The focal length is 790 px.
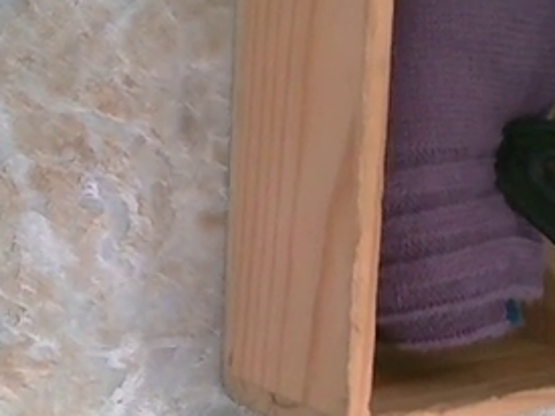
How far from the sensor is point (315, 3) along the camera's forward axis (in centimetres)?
16.3

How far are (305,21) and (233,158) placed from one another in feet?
0.136

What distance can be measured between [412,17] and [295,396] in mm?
86

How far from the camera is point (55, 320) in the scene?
0.563ft

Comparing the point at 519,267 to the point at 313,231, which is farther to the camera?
the point at 519,267

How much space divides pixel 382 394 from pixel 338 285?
0.032m

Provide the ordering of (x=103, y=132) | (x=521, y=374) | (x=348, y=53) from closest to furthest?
(x=348, y=53) < (x=103, y=132) < (x=521, y=374)

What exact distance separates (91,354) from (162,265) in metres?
0.026

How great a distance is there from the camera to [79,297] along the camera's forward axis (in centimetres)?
17.5

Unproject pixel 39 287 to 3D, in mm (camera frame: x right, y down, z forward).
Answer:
(-50, 17, 169)

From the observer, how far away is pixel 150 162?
0.183 metres

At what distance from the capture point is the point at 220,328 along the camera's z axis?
19.6 cm

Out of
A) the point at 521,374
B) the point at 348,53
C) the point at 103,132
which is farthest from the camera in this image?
the point at 521,374

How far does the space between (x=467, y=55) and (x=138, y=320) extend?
96mm

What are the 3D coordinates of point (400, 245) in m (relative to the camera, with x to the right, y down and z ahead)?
(0.028, 0.009, 0.178)

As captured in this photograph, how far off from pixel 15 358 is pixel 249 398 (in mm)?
53

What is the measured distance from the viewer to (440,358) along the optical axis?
0.203 m

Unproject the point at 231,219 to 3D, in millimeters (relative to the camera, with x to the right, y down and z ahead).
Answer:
(-11, 3, 193)

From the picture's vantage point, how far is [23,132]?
16.6 centimetres

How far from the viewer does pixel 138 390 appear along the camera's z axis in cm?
18.4

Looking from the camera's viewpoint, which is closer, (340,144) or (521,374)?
(340,144)

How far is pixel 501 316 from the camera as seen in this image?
193 mm

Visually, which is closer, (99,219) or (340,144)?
(340,144)
